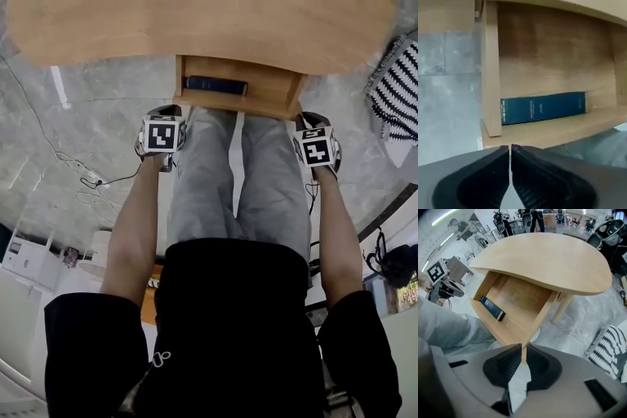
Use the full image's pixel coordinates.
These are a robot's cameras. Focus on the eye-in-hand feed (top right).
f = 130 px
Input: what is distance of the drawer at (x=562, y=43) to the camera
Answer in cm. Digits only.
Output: 24.0
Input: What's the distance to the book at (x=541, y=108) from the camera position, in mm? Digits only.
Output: 206
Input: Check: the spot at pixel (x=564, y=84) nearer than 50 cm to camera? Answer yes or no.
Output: yes
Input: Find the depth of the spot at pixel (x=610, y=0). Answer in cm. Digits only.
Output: 16.1
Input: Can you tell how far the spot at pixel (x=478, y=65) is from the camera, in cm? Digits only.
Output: 51.8
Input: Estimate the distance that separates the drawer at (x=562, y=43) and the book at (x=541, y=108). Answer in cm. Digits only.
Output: 13.6
